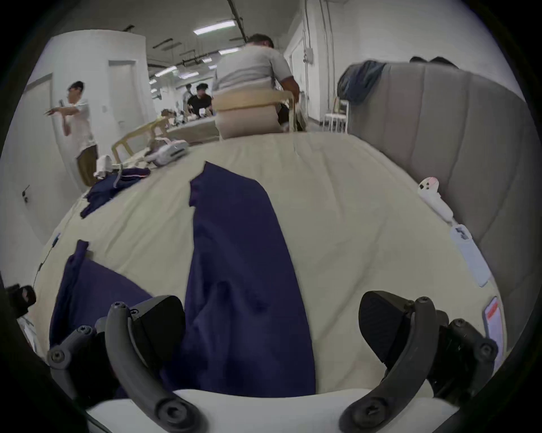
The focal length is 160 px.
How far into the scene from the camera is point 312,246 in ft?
0.73

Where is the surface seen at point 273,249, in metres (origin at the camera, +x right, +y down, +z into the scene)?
(0.003, 0.042, 0.209)

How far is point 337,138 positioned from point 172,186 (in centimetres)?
68.8

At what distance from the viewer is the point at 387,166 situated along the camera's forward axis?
0.41 meters

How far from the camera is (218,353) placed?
0.11m

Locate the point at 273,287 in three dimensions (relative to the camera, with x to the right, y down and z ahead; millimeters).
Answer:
(3, 79, 169)

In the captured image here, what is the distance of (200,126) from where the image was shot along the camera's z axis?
1559 millimetres

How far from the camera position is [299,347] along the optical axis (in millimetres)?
119

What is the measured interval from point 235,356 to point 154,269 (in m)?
0.18

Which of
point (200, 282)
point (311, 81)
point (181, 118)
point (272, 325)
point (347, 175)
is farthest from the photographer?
point (311, 81)

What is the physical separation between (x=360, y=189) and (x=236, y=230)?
277mm

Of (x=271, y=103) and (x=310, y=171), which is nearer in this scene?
(x=310, y=171)

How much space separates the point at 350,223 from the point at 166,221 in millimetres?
355

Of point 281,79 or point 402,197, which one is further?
point 281,79

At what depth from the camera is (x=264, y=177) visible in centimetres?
38.7

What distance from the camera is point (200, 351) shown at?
0.379 ft

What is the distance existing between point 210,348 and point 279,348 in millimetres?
68

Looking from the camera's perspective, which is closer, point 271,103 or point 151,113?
point 271,103

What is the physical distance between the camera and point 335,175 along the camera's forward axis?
0.37 meters

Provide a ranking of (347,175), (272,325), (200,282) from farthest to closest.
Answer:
(347,175) > (200,282) > (272,325)

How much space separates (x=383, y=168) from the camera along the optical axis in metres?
0.40

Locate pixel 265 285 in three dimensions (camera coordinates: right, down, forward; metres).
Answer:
(-0.006, 0.077, 0.171)

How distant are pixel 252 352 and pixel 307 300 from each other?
84 mm
